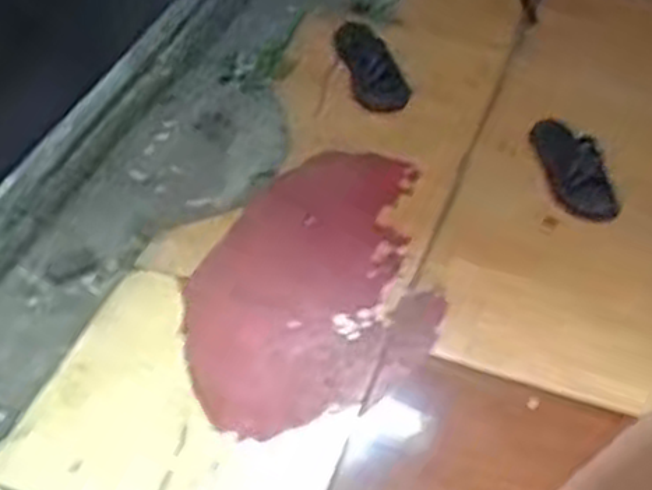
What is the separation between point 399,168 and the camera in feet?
5.728

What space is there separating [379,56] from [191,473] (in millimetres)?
851

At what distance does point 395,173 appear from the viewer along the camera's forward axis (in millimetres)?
1742

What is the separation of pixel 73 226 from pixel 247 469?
1.561 ft

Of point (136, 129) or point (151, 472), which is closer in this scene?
point (151, 472)

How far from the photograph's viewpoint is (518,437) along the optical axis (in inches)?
53.06

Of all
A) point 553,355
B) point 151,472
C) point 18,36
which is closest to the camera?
point 151,472

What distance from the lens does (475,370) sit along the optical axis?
1.429 metres

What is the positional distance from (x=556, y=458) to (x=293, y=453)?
33.5 centimetres

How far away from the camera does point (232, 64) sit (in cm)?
201.4

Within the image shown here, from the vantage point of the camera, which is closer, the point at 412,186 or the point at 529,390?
the point at 529,390

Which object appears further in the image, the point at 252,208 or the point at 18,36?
the point at 18,36

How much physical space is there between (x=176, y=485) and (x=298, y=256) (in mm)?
426

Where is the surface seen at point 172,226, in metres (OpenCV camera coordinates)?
(-0.236, -0.028, 1.672)

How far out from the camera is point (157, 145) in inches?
69.95

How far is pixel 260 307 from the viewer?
1.534 meters

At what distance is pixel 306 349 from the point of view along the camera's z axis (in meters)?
1.493

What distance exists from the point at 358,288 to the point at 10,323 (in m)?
0.483

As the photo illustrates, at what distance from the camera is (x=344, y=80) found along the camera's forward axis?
6.143 ft

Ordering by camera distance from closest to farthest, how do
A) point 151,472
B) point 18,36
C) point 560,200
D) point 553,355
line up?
point 151,472 < point 553,355 < point 560,200 < point 18,36

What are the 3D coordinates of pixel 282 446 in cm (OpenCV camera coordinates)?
(-5.4, 25.4, 134.4)

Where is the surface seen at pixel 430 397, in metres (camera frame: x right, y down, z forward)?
(0.138, 0.201, 1.385)

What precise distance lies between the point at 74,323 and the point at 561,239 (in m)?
0.744
